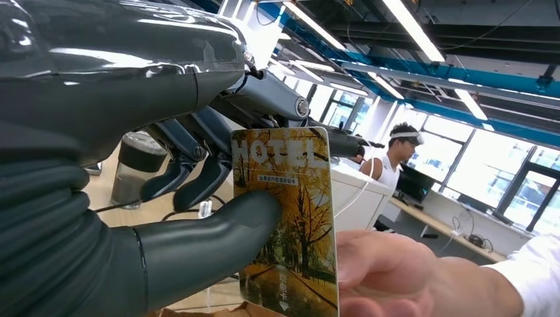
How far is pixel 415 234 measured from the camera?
240.8 centimetres

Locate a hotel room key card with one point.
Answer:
[286, 225]
